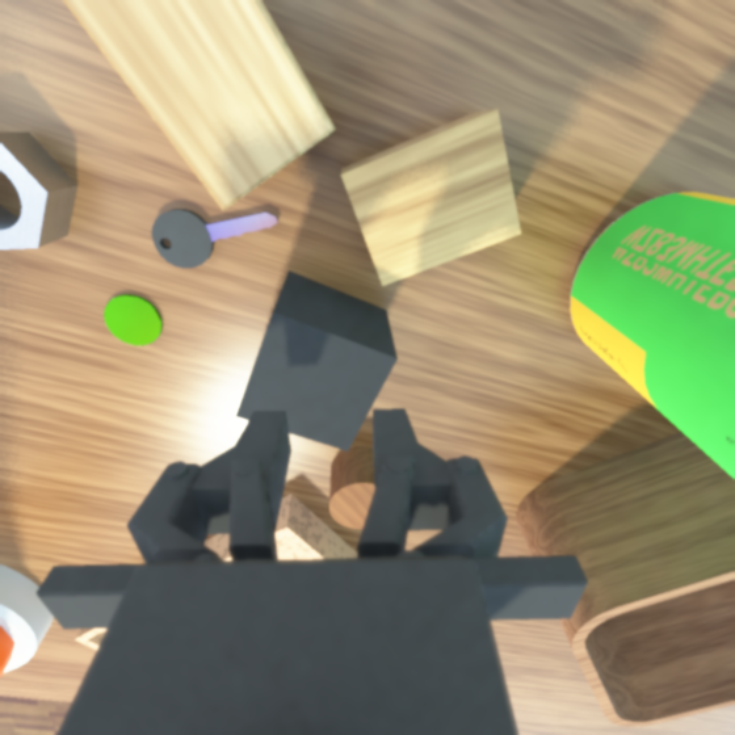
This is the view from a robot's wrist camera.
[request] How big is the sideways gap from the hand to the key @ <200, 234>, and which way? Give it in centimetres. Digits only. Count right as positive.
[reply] -4.7
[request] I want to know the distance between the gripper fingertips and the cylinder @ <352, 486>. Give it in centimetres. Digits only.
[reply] 7.1
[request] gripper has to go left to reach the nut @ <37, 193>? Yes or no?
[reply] yes
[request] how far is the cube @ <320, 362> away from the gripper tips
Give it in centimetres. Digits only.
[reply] 2.4
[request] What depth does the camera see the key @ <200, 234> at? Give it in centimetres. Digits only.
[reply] 14.8
